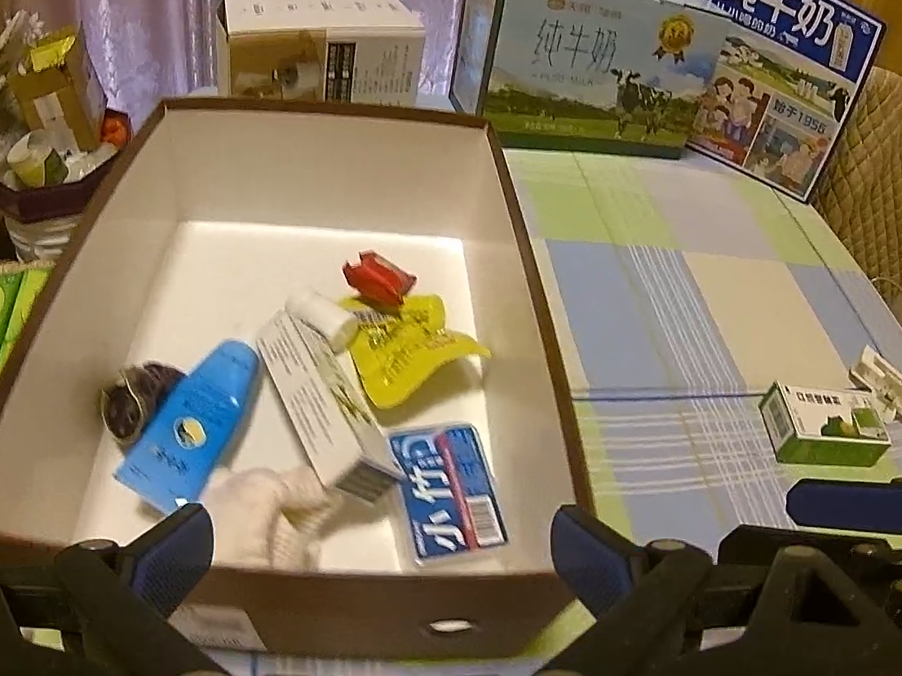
Input: To pan the camera from the yellow packet at pixel (396,350) toward the blue tube, which way should it not turn, right or left?
Output: right
Input: To switch this shot from landscape to portrait, suppose you rotate it a quarter turn to the left, counterclockwise. Would the yellow packet at pixel (396,350) then sit above or below the blue tube?
Output: above
